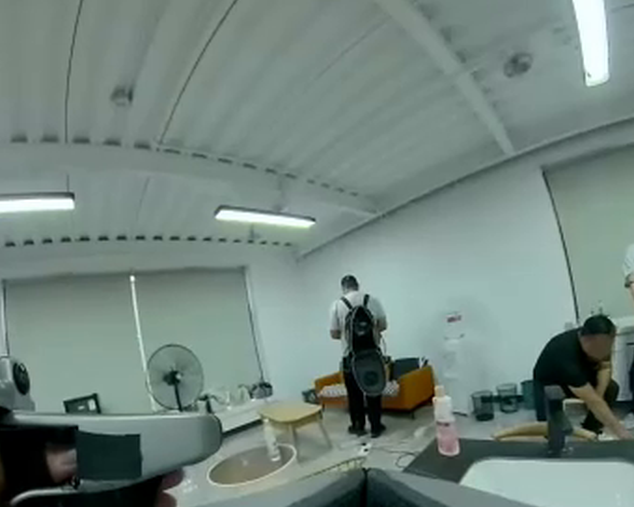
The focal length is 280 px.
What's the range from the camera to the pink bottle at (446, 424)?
62 cm

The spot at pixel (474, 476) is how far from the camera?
47 cm

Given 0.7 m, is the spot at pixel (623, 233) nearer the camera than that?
no

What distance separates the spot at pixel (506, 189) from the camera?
262 cm

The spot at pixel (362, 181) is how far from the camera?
323 cm

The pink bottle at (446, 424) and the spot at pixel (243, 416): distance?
358 cm

